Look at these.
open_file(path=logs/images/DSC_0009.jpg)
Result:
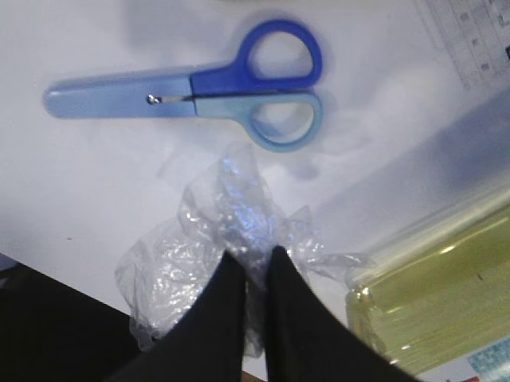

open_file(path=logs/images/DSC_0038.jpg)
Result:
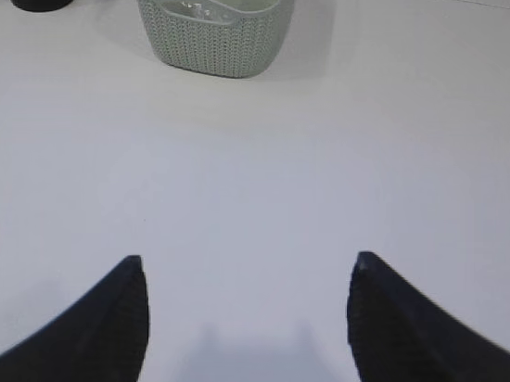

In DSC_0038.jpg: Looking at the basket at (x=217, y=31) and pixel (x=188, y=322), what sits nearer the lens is pixel (x=188, y=322).
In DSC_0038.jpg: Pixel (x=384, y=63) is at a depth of 0.533 m.
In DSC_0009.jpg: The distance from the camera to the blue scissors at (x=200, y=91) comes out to 0.168 m.
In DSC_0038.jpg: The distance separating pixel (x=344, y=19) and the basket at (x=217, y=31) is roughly 0.215 m.
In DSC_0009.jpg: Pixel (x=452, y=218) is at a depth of 0.191 m.
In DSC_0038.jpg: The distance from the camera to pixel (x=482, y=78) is 0.532 m.
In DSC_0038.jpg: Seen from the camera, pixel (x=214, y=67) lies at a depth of 0.486 m.
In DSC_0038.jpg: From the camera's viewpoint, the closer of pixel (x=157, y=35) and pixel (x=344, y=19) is pixel (x=157, y=35).
